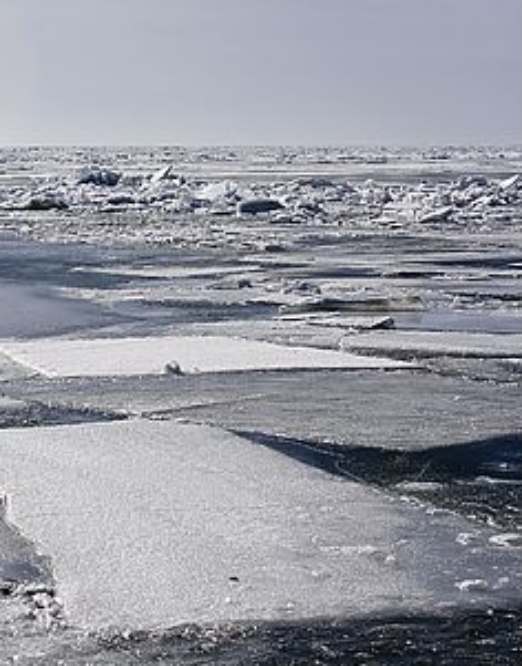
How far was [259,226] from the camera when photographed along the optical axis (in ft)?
107

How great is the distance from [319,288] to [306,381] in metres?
7.41

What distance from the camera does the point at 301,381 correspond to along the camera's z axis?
12.0 meters

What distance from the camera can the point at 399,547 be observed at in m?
7.17

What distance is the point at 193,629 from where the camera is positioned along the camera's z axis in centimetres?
602

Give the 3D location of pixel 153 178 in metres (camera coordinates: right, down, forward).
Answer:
(-3.62, -5.24, 53.08)

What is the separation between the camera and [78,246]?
27291mm

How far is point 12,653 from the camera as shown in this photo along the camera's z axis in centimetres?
573

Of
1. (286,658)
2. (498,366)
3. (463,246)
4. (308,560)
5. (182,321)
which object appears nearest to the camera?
(286,658)

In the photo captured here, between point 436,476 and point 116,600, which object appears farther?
point 436,476

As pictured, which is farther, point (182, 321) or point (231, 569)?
point (182, 321)

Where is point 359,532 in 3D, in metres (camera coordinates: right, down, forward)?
(0.46, 0.93, 7.41)

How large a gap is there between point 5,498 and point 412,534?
209 centimetres

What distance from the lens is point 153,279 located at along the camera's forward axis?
68.8ft

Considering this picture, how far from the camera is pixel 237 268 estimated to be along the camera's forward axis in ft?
74.7

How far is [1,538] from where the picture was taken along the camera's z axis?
24.0 feet

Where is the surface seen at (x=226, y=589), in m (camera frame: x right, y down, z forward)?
(-0.14, 1.05, 6.48)

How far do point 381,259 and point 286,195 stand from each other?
19.9m

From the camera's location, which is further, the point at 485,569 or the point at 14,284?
the point at 14,284

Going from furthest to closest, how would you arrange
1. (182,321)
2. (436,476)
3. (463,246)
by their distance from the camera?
(463,246) > (182,321) > (436,476)

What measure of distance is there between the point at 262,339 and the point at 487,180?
135 feet

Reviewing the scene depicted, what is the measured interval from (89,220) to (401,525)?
2789 centimetres

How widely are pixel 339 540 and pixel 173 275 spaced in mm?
14588
